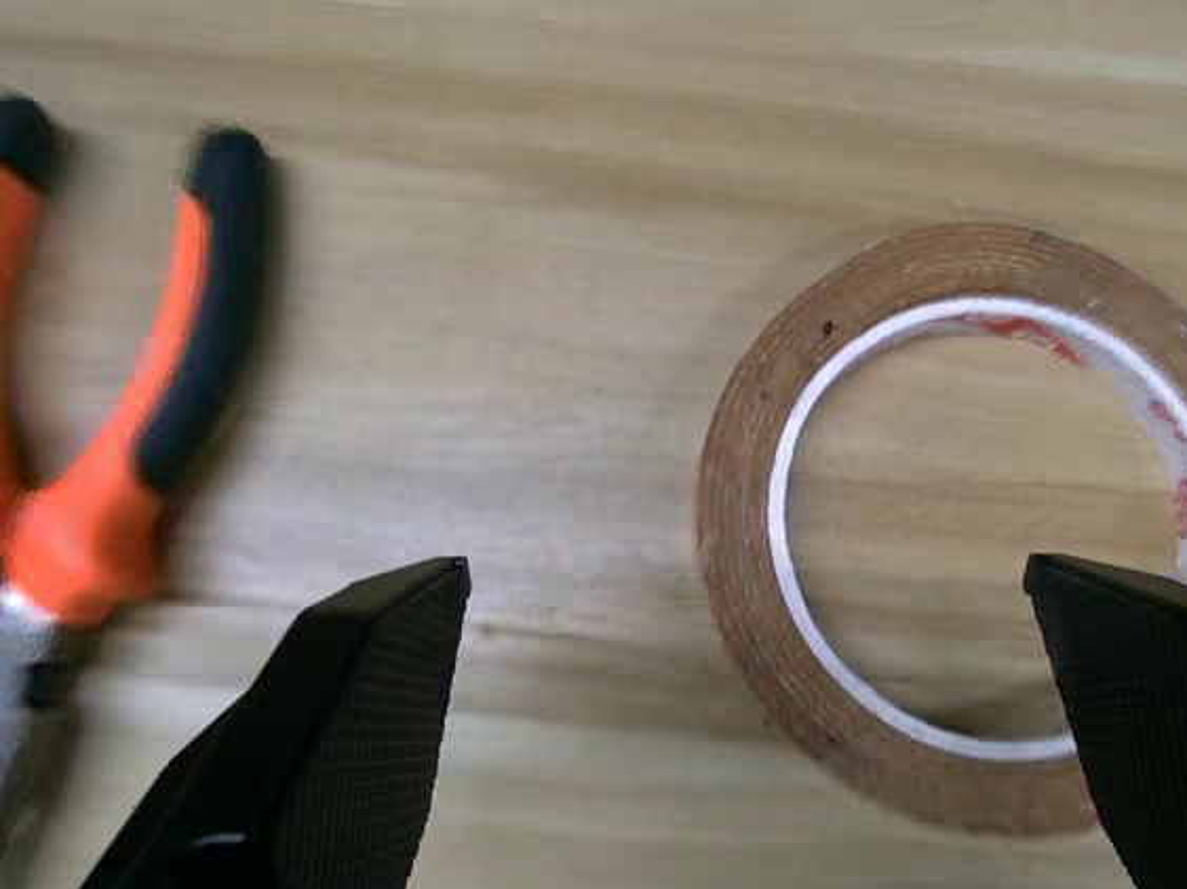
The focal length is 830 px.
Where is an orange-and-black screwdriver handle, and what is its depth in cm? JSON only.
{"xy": [81, 559], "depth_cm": 14.4}
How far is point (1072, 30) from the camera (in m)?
0.190
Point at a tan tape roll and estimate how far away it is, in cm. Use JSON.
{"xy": [954, 279], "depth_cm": 17.7}
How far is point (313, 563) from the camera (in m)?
0.160
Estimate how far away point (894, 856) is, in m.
0.160
